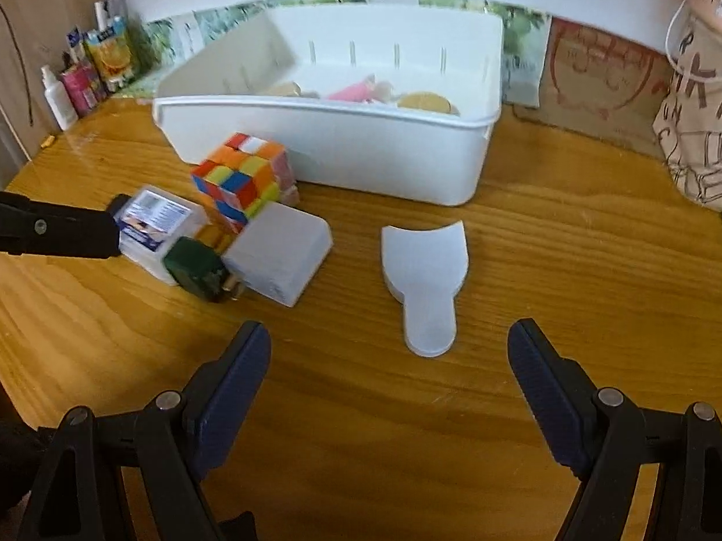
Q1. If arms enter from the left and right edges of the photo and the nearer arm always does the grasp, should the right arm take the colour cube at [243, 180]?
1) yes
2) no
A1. 2)

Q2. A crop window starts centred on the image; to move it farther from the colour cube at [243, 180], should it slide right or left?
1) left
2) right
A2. 2)

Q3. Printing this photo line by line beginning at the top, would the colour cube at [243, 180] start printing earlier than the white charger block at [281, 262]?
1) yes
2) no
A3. 1)

